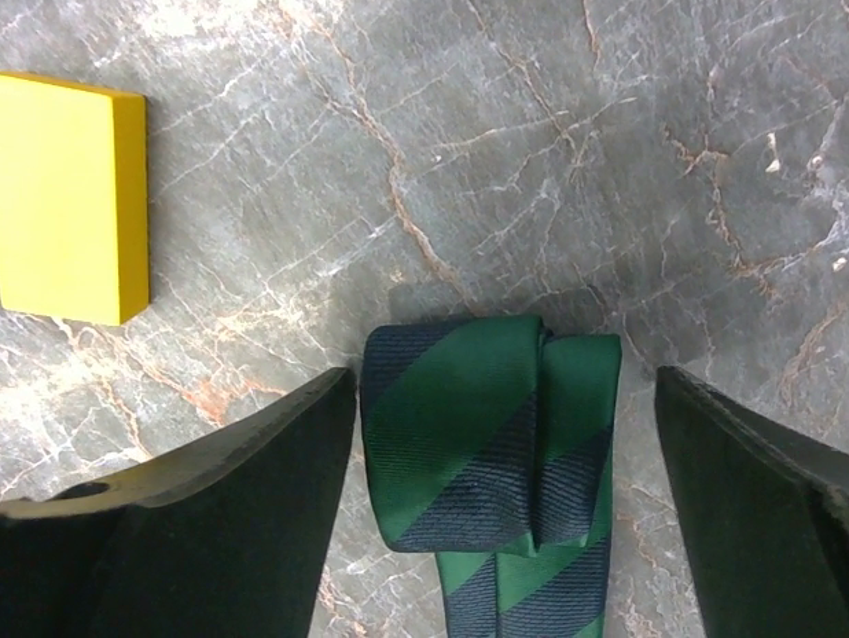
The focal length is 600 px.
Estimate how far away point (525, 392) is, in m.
0.120
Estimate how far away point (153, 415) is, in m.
0.155
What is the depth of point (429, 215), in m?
0.139
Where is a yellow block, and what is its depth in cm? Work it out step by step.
Position in the image: (61, 198)
Edge pixels: (61, 80), (65, 318)
Size in the image = sqrt((65 - 61)^2 + (318 - 80)^2) = 238 px
Actual size: about 5.0 cm
Depth = focal length * actual size / size in the image = 600 * 5.0 / 238 = 12.6 cm
